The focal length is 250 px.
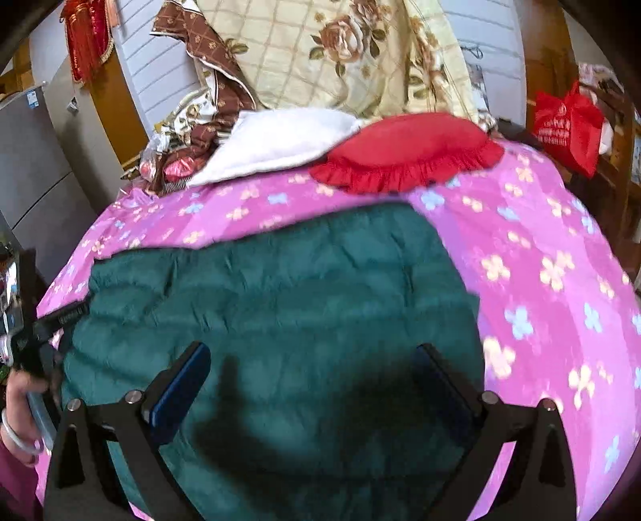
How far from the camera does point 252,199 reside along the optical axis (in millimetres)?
456

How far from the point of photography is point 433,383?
0.088m

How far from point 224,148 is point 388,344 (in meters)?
0.635

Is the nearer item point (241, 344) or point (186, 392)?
point (186, 392)

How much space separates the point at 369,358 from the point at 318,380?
2.9 cm

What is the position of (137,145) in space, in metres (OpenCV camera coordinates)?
(-0.913, -0.678, 0.918)

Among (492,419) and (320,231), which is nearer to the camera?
(492,419)

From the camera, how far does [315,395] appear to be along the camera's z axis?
0.376ft

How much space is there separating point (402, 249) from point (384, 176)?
0.261m

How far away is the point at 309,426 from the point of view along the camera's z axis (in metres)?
0.104

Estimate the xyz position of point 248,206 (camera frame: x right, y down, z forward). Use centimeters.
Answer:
(-11.8, -12.8, 44.0)

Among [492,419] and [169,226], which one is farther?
[169,226]

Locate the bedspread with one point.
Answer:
(561,281)

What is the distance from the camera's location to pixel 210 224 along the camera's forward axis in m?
0.429

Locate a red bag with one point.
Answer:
[569, 124]

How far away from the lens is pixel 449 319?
12.9 centimetres

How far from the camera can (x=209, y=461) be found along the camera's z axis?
0.306 feet

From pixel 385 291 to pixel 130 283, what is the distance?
0.228 m

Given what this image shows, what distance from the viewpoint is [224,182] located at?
572 millimetres

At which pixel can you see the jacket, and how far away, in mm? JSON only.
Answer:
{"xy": [281, 281], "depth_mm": 172}
